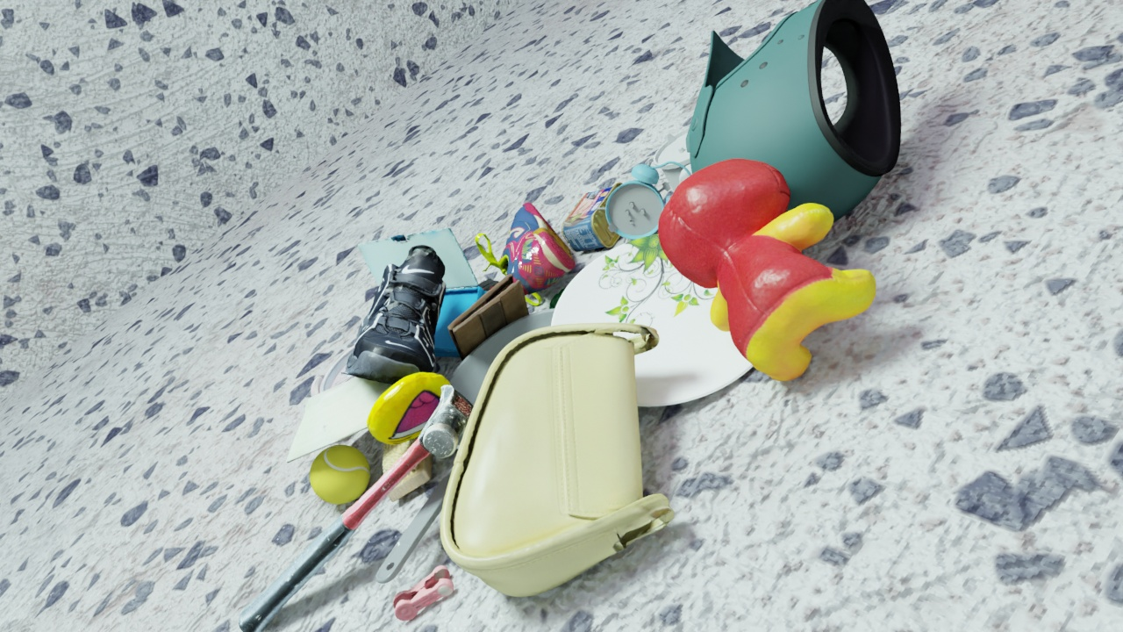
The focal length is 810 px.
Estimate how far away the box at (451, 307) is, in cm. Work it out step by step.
Endpoints: (392, 236), (457, 356)
Actual span ≈ 18.5 cm
Span in pixels = √((457 - 392)² + (356 - 236)²) = 136 px
Depth = focal length × actual span / span in pixels = 810 × 18.5 / 136 = 110.2 cm
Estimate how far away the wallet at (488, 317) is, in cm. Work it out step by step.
Endpoints: (452, 339), (524, 290)
Actual span ≈ 10.3 cm
Span in pixels = √((524 - 452)² + (339 - 290)²) = 87 px
Depth = focal length × actual span / span in pixels = 810 × 10.3 / 87 = 95.9 cm
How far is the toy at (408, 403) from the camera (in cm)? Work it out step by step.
Endpoints: (428, 372), (381, 442)
Actual span ≈ 8.7 cm
Span in pixels = √((428 - 381)² + (442 - 372)²) = 84 px
Depth = focal length × actual span / span in pixels = 810 × 8.7 / 84 = 83.9 cm
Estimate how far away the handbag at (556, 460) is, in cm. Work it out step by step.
Endpoints: (548, 326), (546, 591)
Actual span ≈ 22.4 cm
Span in pixels = √((548 - 546)² + (591 - 326)²) = 265 px
Depth = focal length × actual span / span in pixels = 810 × 22.4 / 265 = 68.5 cm
